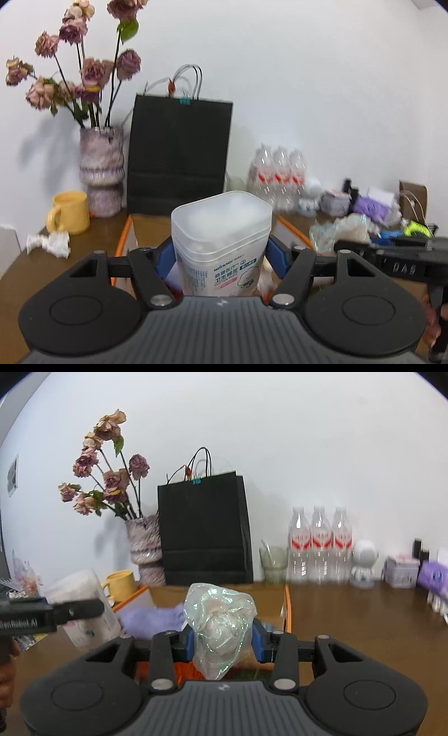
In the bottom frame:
What depth does the camera see the white figurine at pixel (x=364, y=565) at? Depth: 50.4 cm.
What is the depth value of the brown table at pixel (x=364, y=624)? About 35.2 cm from the camera.
what's the real distance the brown table at pixel (x=364, y=624) to the white figurine at pixel (x=364, y=565) Straight line: 23.0 cm.
What's the depth to the crumpled iridescent plastic bag at pixel (x=221, y=618)? It's about 12.6 cm away.
Depth check: which is nearer the camera, pixel (x=53, y=504) or pixel (x=147, y=484)? I'd say pixel (x=147, y=484).
is pixel (x=176, y=597) nearer to camera compared to pixel (x=196, y=524)
True or false? true
Is pixel (x=313, y=621) or pixel (x=100, y=478) the nearer one? It's pixel (x=313, y=621).
